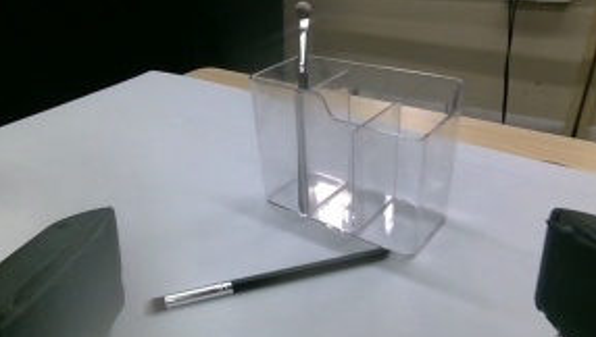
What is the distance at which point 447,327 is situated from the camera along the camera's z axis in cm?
23.9

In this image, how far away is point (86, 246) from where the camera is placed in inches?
2.94

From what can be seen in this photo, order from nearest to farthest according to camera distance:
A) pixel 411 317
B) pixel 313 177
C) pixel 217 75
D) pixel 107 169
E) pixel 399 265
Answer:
pixel 411 317
pixel 399 265
pixel 313 177
pixel 107 169
pixel 217 75

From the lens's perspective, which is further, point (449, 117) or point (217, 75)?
point (217, 75)

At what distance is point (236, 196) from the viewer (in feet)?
1.201

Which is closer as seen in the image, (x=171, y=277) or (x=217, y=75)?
(x=171, y=277)

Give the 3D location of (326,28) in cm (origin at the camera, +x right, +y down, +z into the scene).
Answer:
(10.3, -51.8, 170.7)

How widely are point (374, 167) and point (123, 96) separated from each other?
430mm

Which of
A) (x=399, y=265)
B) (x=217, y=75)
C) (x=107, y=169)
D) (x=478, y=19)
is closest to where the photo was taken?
(x=399, y=265)

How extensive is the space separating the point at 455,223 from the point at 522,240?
0.140 ft

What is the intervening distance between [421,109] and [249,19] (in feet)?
3.669

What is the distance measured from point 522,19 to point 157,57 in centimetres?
101.4

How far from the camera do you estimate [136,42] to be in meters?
1.014

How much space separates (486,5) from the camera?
136.1cm

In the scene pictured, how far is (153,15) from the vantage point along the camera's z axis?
1038 mm

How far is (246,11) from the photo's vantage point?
130.9 centimetres

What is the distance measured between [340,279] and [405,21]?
4.608 ft

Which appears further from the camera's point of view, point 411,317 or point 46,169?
point 46,169

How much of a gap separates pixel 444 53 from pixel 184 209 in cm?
133.5

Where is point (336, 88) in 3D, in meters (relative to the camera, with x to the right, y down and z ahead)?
(0.026, -0.055, 0.316)

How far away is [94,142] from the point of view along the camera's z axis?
0.475 m

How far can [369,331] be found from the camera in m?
0.241

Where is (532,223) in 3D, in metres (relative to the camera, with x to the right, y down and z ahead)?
(0.160, 0.038, 0.310)
